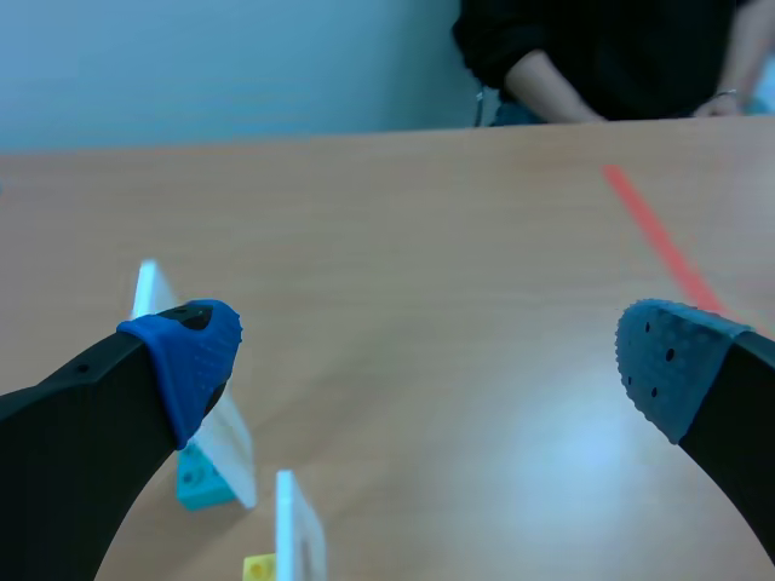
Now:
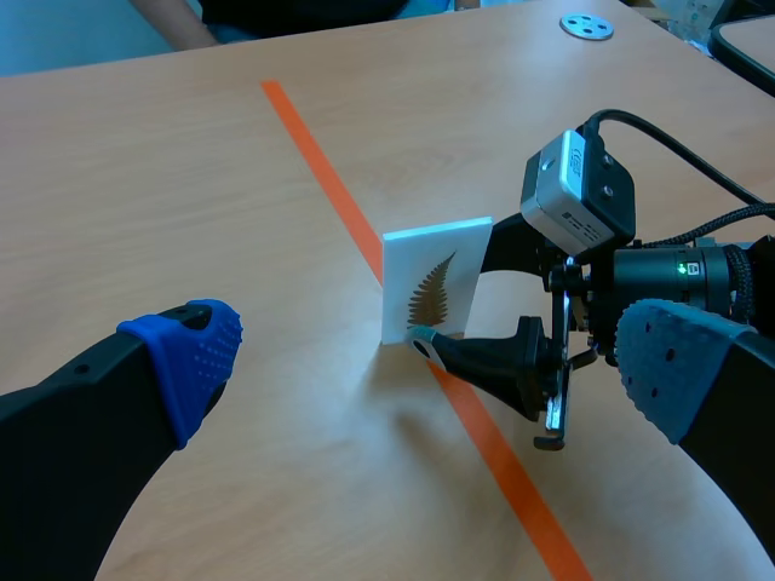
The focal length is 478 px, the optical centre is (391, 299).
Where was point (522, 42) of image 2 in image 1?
out of view
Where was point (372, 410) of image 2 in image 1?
out of view
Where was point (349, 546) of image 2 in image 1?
out of view
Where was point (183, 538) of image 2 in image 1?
out of view
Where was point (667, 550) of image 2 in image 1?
out of view
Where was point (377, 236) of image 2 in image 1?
hidden
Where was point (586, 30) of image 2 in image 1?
out of view
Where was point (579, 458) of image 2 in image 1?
out of view
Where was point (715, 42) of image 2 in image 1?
out of view
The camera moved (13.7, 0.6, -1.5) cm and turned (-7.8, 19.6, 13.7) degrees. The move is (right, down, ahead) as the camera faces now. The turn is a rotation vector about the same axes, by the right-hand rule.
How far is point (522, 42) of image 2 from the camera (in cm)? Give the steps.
In image 1: out of view, so can't triangulate
Depth by eye ≈ 57.4 cm
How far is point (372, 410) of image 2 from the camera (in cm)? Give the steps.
In image 1: out of view, so can't triangulate
Depth by eye ≈ 30.7 cm
